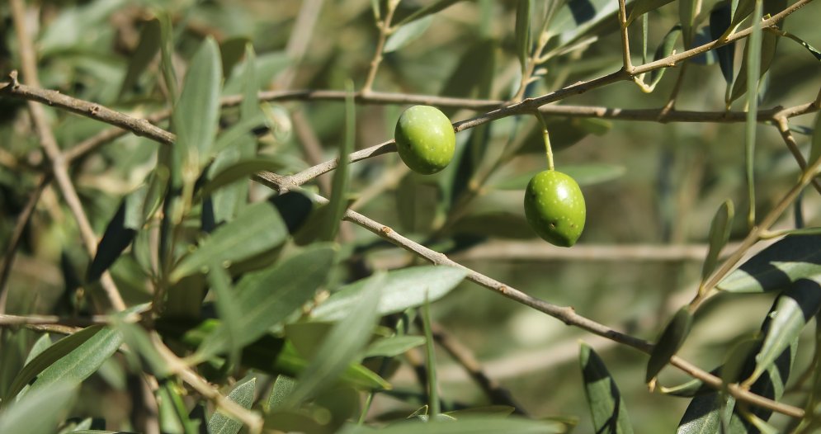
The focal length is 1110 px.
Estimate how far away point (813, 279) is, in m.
0.313
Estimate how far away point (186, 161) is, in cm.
27.3
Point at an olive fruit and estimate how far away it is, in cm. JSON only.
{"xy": [555, 207], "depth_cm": 31.1}
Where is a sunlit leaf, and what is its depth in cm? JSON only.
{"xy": [272, 296], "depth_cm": 26.8}
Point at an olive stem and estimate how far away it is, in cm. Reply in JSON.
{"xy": [546, 139], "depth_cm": 32.3}
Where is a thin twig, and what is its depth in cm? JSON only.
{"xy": [540, 305], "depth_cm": 30.2}
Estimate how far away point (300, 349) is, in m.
0.275
